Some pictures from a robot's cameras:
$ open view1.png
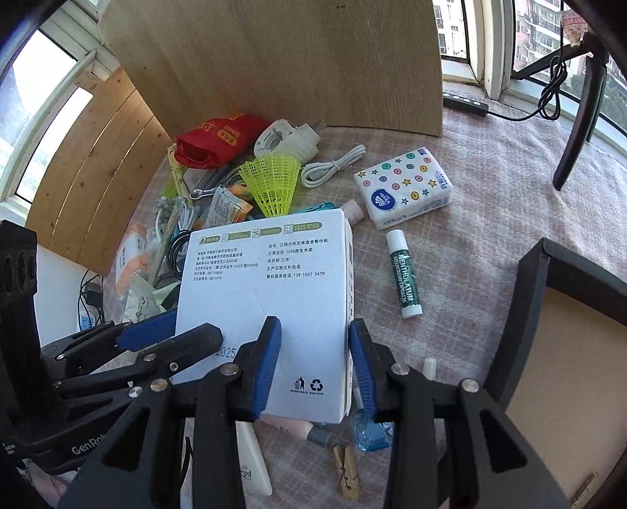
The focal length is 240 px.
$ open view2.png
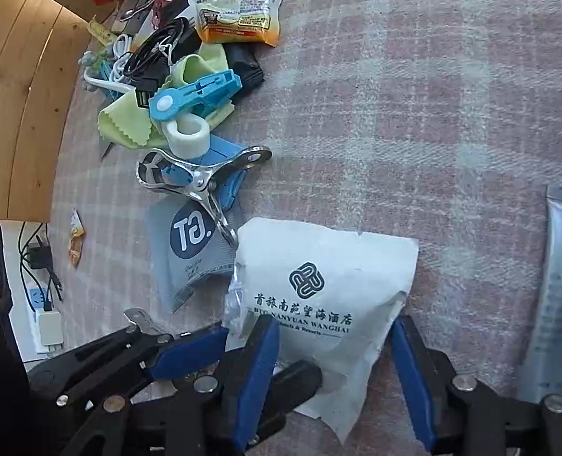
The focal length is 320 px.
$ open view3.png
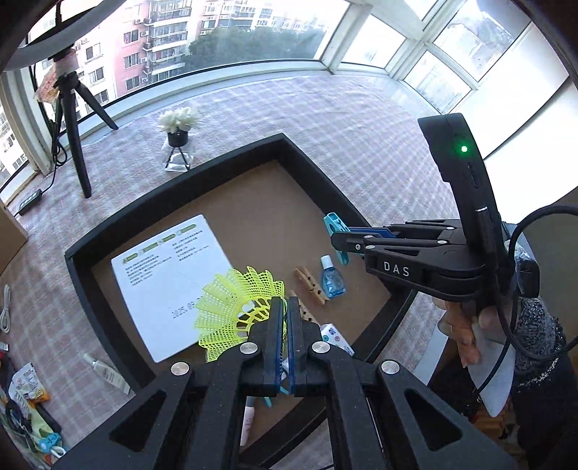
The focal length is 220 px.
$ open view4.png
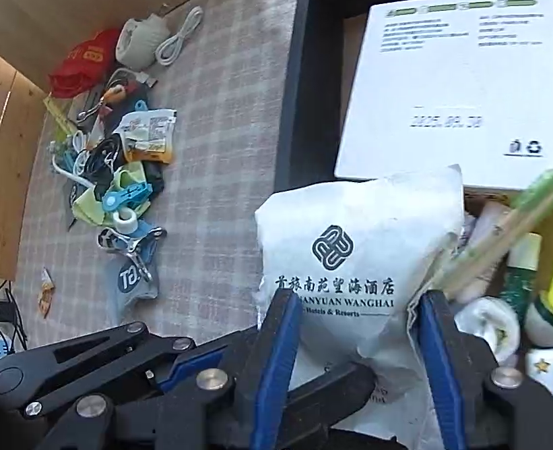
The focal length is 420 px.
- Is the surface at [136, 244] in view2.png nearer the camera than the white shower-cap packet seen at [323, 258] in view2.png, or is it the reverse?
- the white shower-cap packet seen at [323, 258] in view2.png
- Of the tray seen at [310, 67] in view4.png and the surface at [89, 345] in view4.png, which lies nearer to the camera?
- the surface at [89, 345] in view4.png
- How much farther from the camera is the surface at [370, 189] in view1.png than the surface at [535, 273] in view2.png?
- 9.6 cm
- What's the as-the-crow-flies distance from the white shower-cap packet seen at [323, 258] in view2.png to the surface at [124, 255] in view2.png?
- 20.1 cm
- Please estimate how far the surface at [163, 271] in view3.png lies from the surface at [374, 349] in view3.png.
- 25.5 cm
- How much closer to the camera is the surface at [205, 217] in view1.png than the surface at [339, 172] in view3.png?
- 15.0 cm
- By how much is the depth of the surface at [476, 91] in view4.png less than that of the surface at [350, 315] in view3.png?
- 10.7 cm
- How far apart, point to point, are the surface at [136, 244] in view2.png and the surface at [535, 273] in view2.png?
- 25.3 cm
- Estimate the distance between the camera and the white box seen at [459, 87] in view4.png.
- 18.6 cm
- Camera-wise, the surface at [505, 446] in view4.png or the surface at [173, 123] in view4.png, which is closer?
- the surface at [505, 446] in view4.png
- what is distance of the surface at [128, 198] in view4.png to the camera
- 37.3 cm
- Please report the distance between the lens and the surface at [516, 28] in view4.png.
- 17.0 cm
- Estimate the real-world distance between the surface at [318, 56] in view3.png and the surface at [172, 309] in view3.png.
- 85.2 cm
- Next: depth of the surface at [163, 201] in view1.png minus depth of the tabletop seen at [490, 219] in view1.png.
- 9.0 cm
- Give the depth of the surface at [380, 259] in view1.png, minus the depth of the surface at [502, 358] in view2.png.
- 10.3 cm
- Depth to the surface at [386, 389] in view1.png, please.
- 7.1 cm
